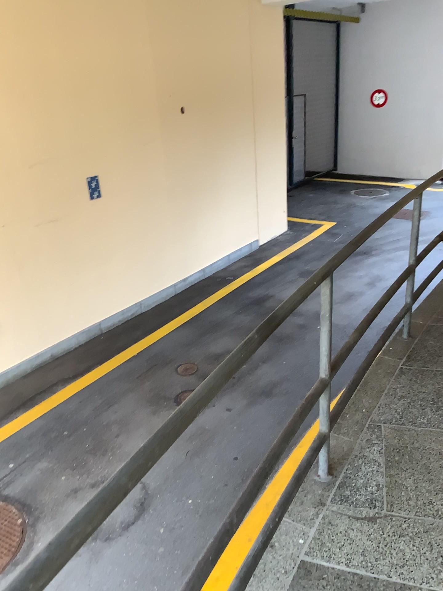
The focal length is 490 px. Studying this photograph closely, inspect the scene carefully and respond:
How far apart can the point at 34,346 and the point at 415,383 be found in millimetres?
3632

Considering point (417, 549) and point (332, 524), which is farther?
point (332, 524)

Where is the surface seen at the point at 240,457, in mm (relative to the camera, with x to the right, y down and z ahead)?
(138, 1189, 3475)

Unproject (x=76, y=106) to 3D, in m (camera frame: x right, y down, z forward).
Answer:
(-1.37, -1.74, 4.68)

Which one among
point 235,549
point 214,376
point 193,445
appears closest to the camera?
point 214,376

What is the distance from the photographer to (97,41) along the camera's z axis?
470cm

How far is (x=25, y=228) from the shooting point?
4.49 m

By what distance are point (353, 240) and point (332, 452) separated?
0.95m

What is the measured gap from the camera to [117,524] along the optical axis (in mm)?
2977

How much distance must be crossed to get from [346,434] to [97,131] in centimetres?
390

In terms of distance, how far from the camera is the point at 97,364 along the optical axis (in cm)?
486

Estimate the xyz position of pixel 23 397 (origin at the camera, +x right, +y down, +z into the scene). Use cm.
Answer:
(-177, 97, 440)

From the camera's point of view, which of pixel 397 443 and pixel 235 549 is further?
pixel 397 443

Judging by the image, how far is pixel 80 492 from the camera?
331 cm

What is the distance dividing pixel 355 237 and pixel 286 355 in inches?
111

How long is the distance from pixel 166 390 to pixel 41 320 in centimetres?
148

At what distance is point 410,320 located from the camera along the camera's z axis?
10.7 feet

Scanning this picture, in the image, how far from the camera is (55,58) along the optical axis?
4410 mm

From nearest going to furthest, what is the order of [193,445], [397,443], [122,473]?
[122,473]
[397,443]
[193,445]

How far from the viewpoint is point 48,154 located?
4.54 metres

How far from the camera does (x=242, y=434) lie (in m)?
3.69

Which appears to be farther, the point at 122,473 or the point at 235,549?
the point at 235,549

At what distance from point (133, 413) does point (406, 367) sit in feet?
7.52
